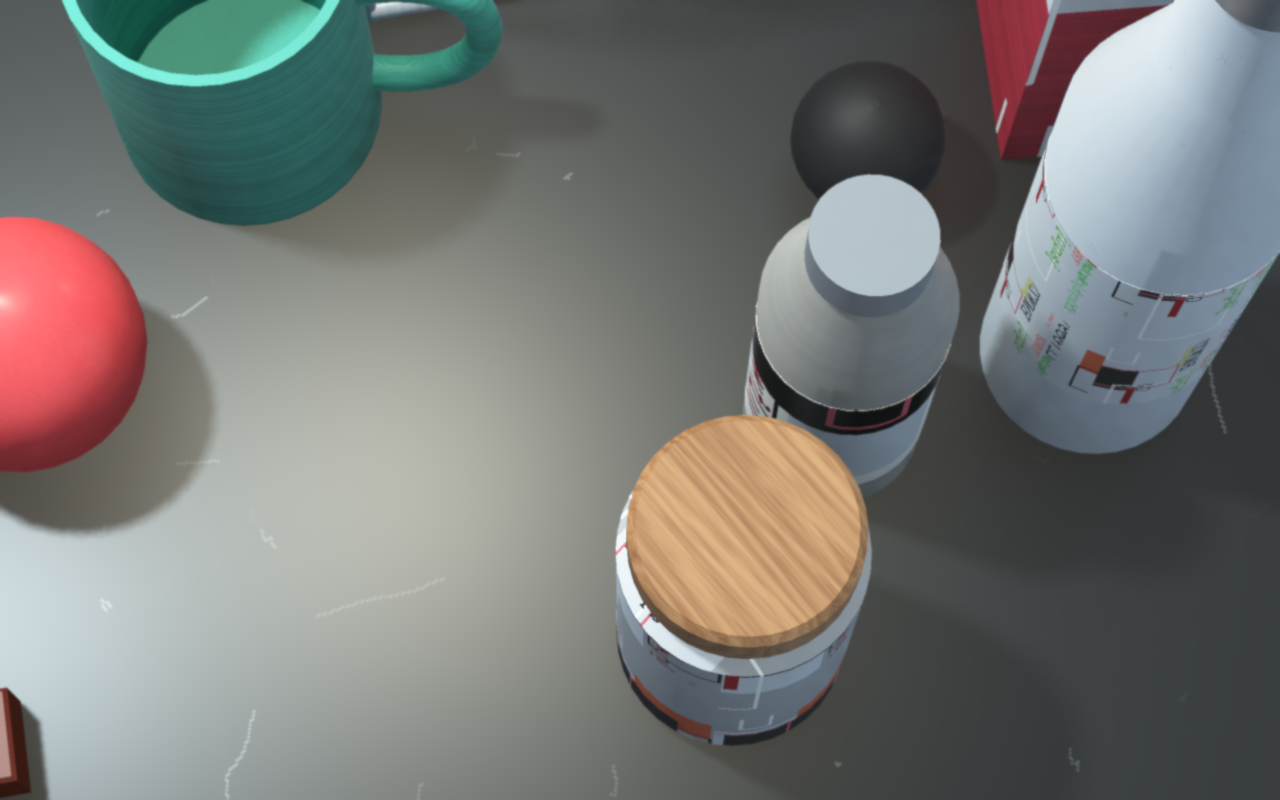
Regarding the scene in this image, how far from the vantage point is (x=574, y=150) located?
2.361 ft

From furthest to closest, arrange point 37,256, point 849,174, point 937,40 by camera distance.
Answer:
point 937,40 > point 849,174 > point 37,256

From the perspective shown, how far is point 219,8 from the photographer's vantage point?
28.72 inches

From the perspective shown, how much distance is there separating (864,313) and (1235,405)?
0.163 meters

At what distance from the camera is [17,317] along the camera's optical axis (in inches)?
24.83

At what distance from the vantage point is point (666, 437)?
2.266 feet

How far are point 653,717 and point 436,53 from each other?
192mm

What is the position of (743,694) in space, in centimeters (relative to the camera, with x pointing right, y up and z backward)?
(2.5, -7.0, -60.1)

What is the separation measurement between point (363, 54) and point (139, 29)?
77 millimetres

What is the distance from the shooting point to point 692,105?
72.5cm

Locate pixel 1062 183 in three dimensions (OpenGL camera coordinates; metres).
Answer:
(0.096, 0.049, -0.576)

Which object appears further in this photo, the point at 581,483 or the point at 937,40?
the point at 937,40

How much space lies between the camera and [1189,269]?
56.8 centimetres

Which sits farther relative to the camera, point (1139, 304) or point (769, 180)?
point (769, 180)

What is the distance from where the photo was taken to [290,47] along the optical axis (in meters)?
0.633

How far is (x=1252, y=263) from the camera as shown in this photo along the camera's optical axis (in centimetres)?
57.3

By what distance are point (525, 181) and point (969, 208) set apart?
126 millimetres
